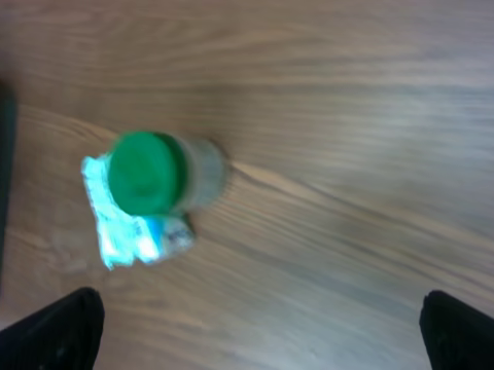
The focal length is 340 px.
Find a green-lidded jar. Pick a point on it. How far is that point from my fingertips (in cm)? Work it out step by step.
Where the fingertips would meet: pixel (264, 306), depth ≈ 9.5 cm
Green-lidded jar: pixel (168, 168), depth ≈ 23.7 cm
Forward = object depth - fingertip depth = 23.7 - 9.5 = 14.2 cm
Right of the fingertips ≈ -6.8 cm
Down from the fingertips ≈ -4.6 cm
Distance = √(forward² + right² + down²) = √(14.2² + (-6.8)² + (-4.6)²) = 16.4 cm
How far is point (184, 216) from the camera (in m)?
0.33
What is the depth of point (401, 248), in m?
0.26
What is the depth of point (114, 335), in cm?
38.6
